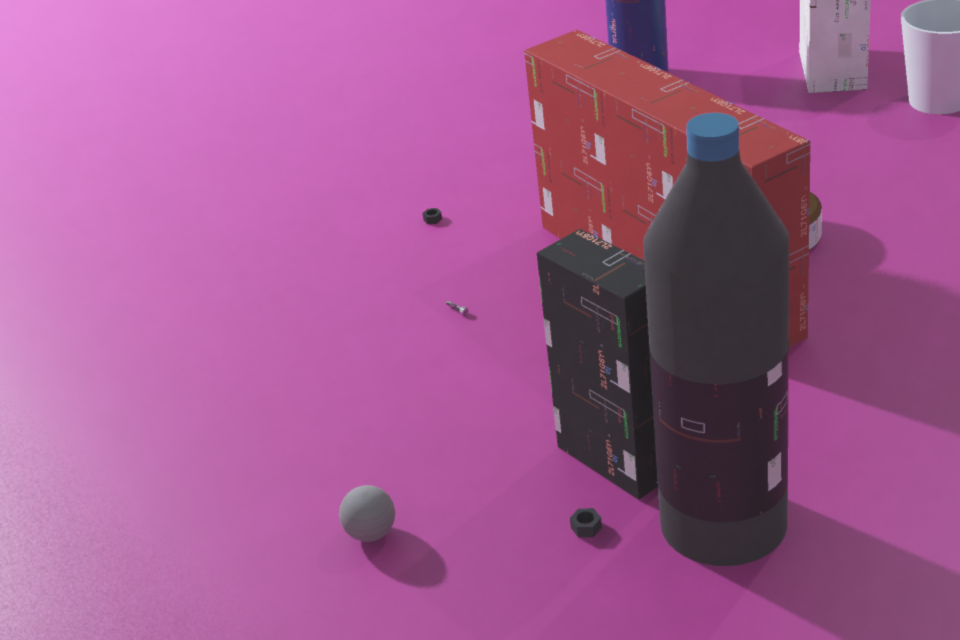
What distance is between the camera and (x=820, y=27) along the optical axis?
1.501 m

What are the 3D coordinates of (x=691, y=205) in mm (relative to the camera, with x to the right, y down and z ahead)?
(124, -67, 868)

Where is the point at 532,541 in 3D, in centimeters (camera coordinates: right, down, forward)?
(3.7, 15.6, 104.1)

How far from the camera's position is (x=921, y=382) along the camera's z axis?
3.725 feet

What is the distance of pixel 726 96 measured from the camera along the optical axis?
155.9cm

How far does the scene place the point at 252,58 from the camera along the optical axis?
1780 mm

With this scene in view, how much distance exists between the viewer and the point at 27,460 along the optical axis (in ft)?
3.882

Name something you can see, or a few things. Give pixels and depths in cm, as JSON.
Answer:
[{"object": "box", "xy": [600, 358], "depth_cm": 101.8}, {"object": "bottle", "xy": [719, 354], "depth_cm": 89.9}]

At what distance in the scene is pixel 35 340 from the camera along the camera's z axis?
1.326 m

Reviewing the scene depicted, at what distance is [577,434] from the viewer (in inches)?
42.87

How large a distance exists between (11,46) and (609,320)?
1.192m

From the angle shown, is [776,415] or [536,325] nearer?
[776,415]

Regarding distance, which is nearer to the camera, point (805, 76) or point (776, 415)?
point (776, 415)

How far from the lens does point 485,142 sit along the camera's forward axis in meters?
1.537

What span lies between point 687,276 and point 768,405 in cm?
11.5

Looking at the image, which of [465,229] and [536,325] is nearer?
[536,325]

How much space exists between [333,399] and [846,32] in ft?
2.215

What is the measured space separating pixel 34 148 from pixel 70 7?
1.355 feet
